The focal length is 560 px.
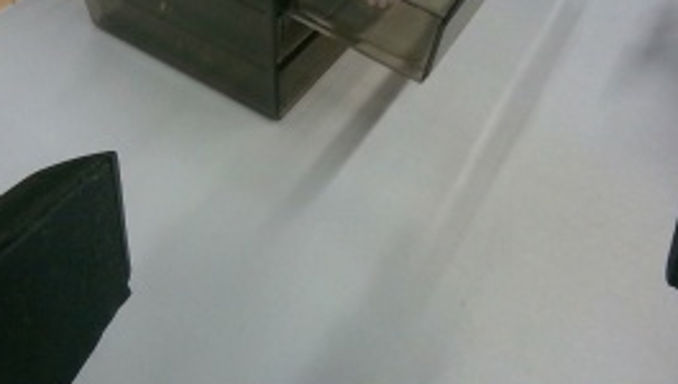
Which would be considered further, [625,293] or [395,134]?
[395,134]

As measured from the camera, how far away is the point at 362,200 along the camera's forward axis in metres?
0.267

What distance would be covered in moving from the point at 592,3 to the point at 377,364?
29.3cm

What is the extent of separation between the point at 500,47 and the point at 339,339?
0.689 ft

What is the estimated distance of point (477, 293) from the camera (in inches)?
9.62

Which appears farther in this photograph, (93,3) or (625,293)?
(93,3)

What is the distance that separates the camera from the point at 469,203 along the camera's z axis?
0.888 ft

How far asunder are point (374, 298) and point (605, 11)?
0.268 meters

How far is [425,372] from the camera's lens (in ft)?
0.734

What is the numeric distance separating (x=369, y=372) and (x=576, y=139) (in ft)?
0.565

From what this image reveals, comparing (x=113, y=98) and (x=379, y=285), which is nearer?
(x=379, y=285)

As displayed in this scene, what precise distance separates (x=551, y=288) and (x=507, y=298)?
0.022m

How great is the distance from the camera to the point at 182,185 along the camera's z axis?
0.866 feet

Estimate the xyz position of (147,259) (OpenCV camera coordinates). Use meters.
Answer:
(-0.082, 0.029, 0.242)

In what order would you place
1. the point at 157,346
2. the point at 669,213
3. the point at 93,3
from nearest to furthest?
1. the point at 157,346
2. the point at 669,213
3. the point at 93,3

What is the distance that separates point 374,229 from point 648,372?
5.02 inches

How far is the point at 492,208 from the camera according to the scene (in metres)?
0.270

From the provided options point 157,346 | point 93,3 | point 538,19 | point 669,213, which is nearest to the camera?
point 157,346

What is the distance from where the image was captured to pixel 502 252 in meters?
0.257

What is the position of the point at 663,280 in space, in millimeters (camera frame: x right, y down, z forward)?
(149, 40, 254)

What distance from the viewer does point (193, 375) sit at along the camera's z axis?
8.54 inches

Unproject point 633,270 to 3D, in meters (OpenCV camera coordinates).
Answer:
(0.136, 0.036, 0.257)

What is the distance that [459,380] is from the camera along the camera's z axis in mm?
223
